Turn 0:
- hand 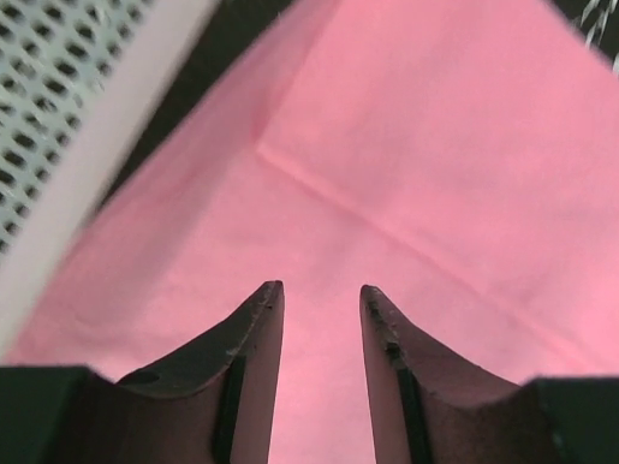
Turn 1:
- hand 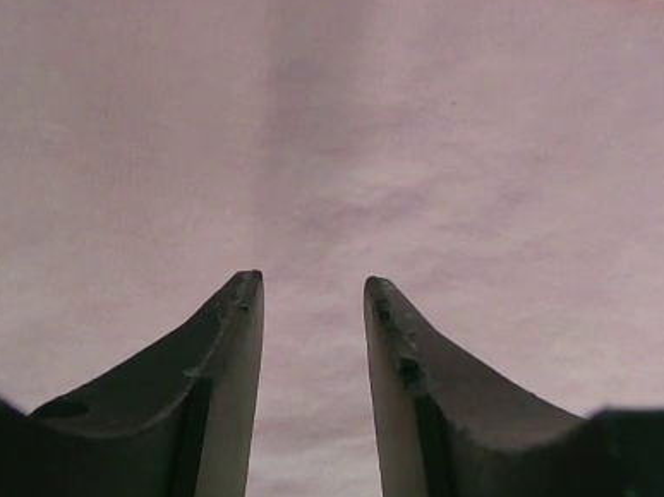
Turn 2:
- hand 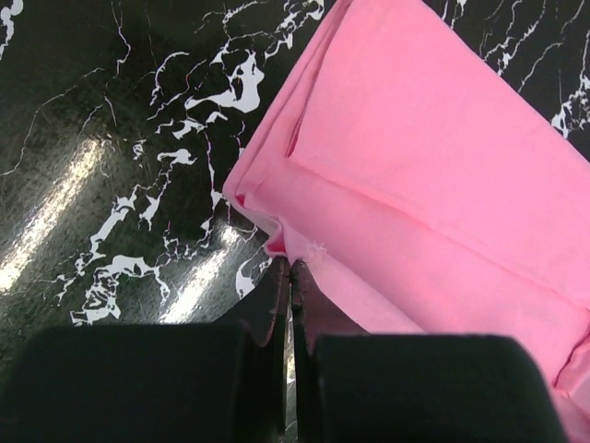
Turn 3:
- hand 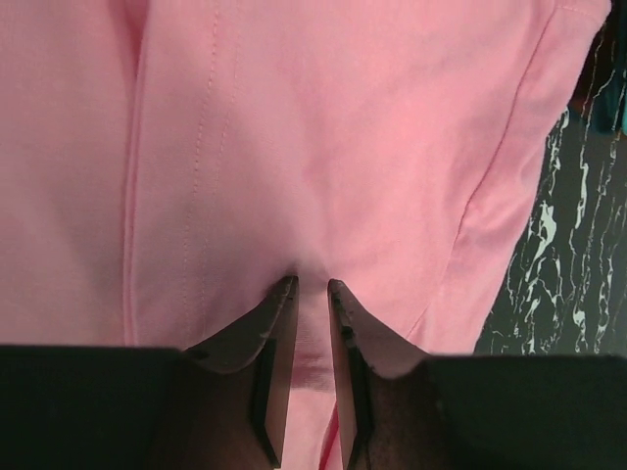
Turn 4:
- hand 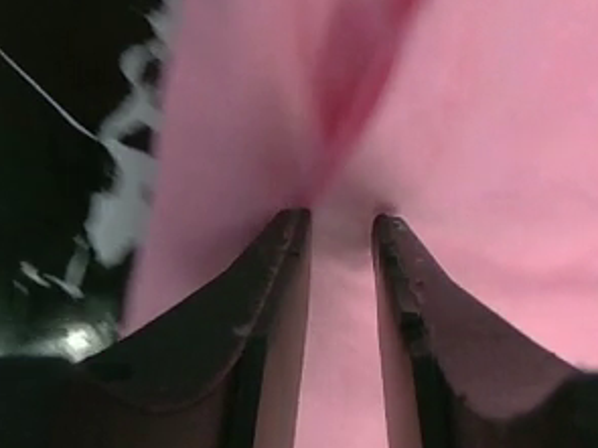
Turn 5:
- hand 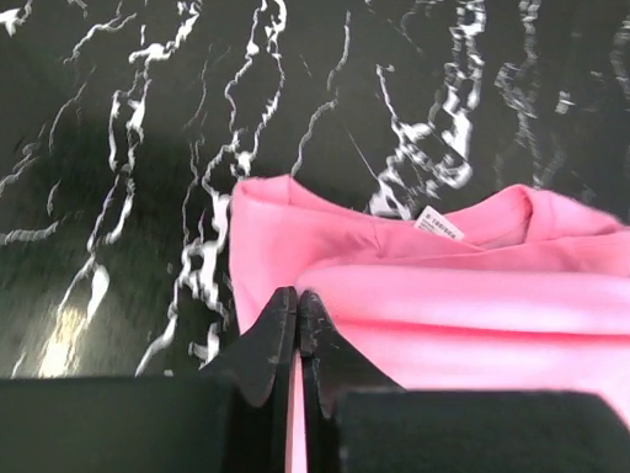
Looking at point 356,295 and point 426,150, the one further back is point 426,150.
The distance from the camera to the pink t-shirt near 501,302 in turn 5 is 8.9 inches.
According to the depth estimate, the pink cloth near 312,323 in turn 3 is 6.3 inches from the camera.
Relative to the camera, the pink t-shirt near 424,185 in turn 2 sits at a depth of 11.4 inches.
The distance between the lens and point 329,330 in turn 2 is 3.1 inches.
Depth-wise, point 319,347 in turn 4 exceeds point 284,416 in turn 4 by 1.6 inches.
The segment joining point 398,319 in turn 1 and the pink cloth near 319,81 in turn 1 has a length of 3.5 inches.
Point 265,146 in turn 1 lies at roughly 7.4 inches from the camera.
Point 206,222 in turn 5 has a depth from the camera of 10.7 inches.
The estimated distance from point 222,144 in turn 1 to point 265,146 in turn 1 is 0.5 inches.
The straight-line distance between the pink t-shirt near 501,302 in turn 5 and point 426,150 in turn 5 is 4.7 inches.
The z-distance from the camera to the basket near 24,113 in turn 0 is 8.5 inches.
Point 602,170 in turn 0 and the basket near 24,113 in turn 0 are 11.5 inches apart.
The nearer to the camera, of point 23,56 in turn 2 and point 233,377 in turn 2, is point 233,377 in turn 2.
